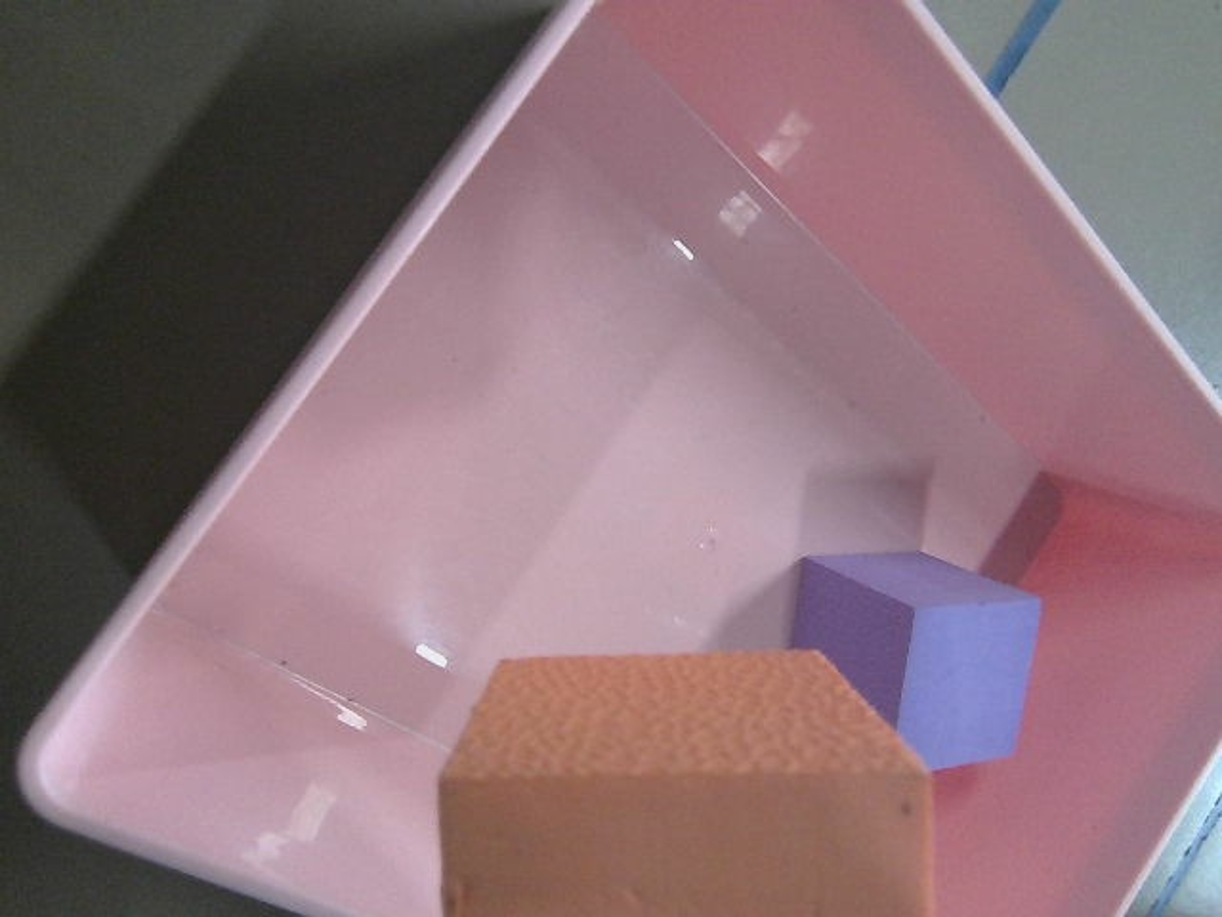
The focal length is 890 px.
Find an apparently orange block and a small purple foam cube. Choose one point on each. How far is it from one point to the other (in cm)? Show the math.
Apparently orange block: at (711, 784), depth ≈ 7.5 cm
Small purple foam cube: at (927, 635), depth ≈ 29.4 cm
Difference across the image ≈ 10.0 cm
Depth difference = 29.4 − 7.5 = 21.9 cm
Total distance = √(difference across the image² + depth difference²) = √(10.0² + 21.9²) = 24.1 cm
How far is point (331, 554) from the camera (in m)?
0.272
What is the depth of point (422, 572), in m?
0.286
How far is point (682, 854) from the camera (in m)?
0.075
